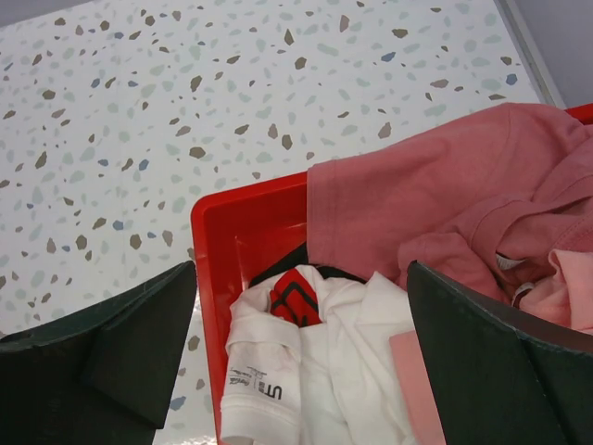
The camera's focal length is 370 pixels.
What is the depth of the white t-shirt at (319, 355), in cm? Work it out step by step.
Actual size ≈ 13.5 cm
Endpoints: (228, 355), (391, 355)
Size in pixels = 391 - 228 = 163 px
Distance from the camera = focal length × actual size / size in pixels = 370 × 13.5 / 163 = 30.6 cm
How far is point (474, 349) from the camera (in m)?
0.092
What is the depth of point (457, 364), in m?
0.102
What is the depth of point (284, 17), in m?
0.488
